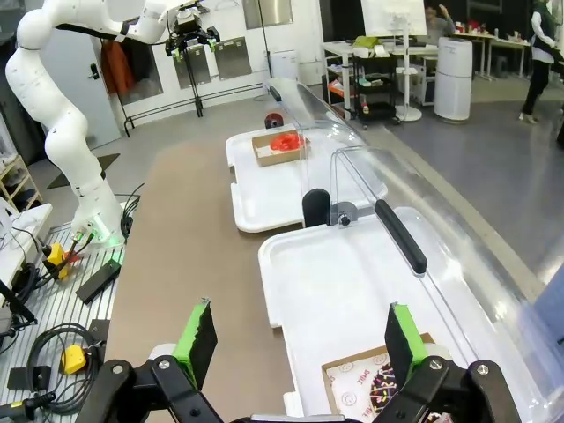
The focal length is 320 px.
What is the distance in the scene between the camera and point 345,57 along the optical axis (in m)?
2.790

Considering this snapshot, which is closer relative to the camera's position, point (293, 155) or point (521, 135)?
point (293, 155)

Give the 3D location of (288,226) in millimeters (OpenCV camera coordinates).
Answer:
(4, 14, 606)

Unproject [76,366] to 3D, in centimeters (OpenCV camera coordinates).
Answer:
(-44.8, 31.4, 52.5)

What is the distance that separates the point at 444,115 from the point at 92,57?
14.324 ft

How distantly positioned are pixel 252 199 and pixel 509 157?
261.3cm

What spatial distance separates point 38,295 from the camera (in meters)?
0.728

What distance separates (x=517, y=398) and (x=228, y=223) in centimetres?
58.3

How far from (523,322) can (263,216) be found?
49.1 cm

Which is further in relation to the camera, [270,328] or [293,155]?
[293,155]

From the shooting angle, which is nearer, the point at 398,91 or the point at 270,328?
the point at 270,328

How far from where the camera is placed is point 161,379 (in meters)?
0.091

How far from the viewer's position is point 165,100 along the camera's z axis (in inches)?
161.69

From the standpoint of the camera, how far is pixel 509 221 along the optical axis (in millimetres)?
1684

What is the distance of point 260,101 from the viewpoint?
13.649ft

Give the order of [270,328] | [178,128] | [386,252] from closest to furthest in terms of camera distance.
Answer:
[270,328]
[386,252]
[178,128]

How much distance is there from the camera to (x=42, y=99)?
0.617 metres

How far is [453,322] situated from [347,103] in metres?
3.028

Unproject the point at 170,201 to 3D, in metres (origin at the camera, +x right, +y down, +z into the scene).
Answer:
(-0.280, -0.042, 0.738)

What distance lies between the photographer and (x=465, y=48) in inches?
96.34

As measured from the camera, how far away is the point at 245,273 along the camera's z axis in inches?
20.75

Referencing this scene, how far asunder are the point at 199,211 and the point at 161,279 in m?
0.196

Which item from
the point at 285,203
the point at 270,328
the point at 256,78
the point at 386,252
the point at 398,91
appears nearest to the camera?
the point at 270,328
